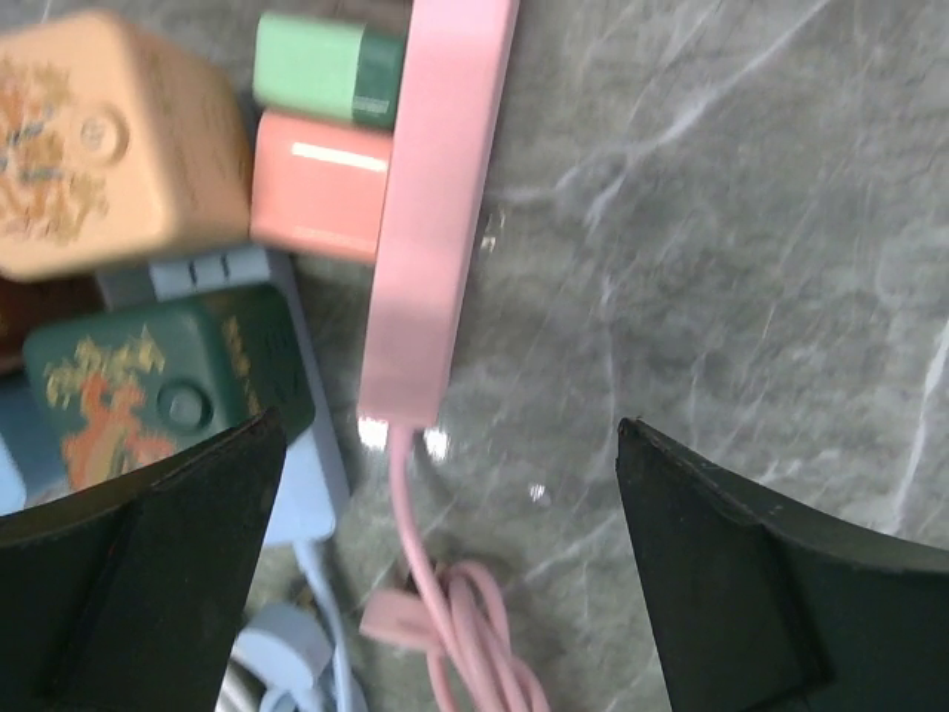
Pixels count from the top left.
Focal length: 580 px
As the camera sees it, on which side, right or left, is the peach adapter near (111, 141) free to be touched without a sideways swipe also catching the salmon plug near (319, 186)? left
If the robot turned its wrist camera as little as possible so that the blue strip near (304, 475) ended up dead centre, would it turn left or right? left
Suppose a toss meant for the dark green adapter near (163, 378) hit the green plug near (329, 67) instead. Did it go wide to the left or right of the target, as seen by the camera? right
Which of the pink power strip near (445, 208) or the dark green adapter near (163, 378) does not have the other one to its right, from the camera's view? the pink power strip
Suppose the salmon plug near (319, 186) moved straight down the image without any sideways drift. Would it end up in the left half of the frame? yes
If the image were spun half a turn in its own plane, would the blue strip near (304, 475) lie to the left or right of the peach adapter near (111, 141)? left
